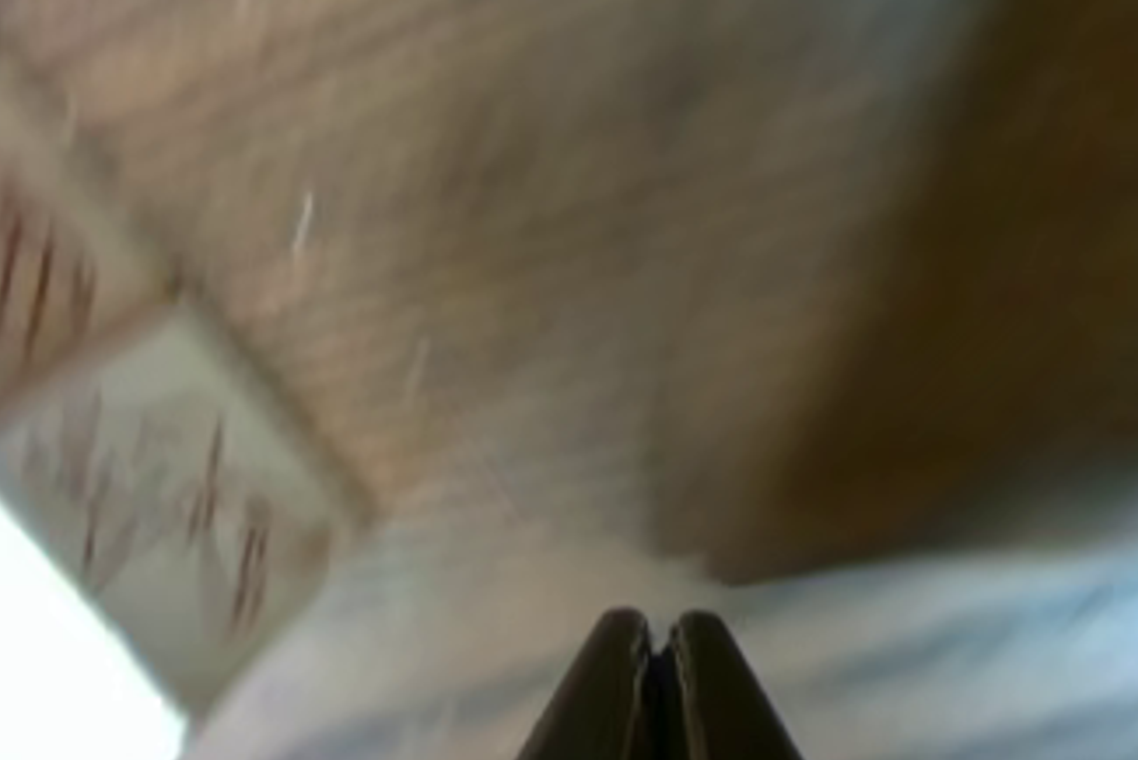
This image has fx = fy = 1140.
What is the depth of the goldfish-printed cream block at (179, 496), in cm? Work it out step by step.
Physical size ≈ 3.1 cm
Opposite edges: (66, 364), (287, 622)
Size in pixels = √((287 - 66)² + (622 - 364)²) = 340 px
Distance from the camera = focal length × physical size / size in pixels = 1140 × 3.1 / 340 = 10.4 cm
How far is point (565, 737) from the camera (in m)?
0.070
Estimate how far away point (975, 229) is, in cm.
8.4
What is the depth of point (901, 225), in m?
0.086
